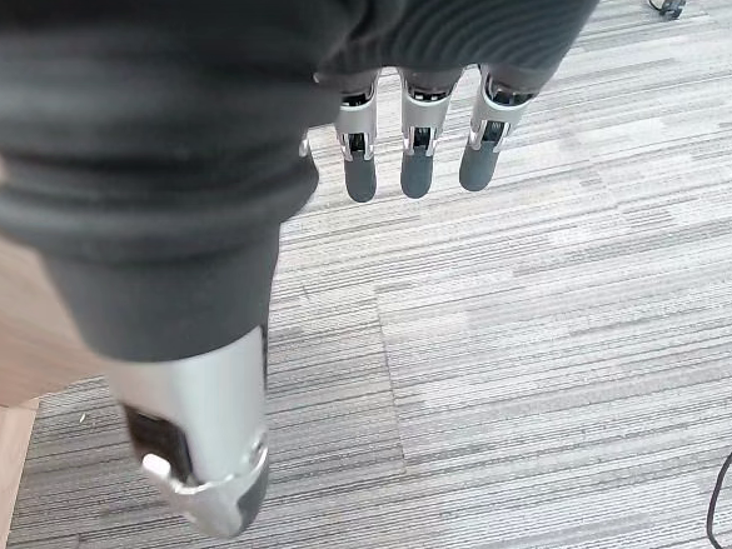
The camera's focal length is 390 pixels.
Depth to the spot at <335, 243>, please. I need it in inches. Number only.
26.3
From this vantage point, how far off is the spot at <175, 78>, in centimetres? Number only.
4.3
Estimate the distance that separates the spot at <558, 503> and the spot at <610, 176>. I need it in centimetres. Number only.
53.5
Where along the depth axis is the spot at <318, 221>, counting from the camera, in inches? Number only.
27.3
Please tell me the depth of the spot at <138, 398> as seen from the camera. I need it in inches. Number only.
2.3
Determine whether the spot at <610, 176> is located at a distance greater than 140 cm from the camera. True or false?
False.
